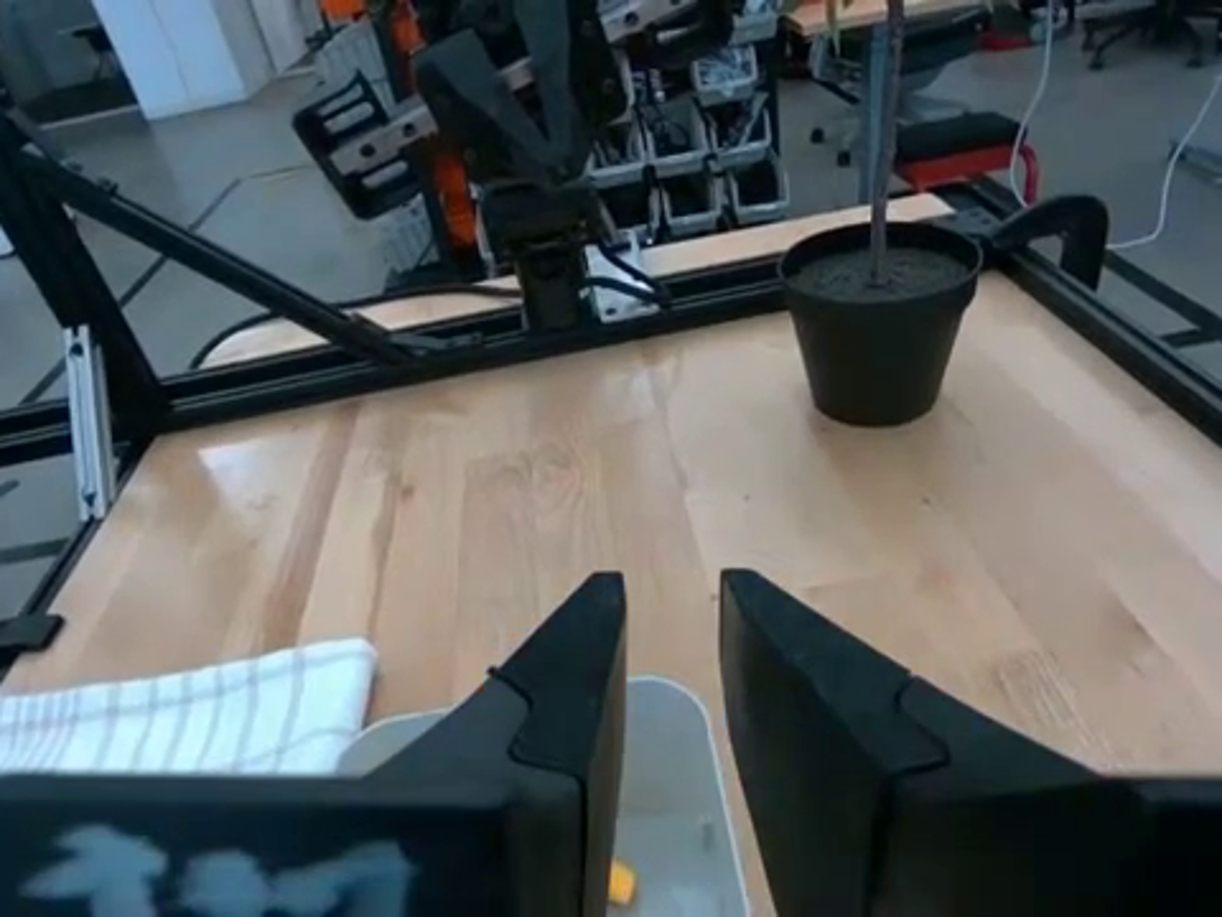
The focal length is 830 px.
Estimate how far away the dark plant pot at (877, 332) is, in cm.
47.9
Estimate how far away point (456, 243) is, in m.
2.818
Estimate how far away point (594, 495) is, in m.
0.531
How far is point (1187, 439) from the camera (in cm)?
47.3
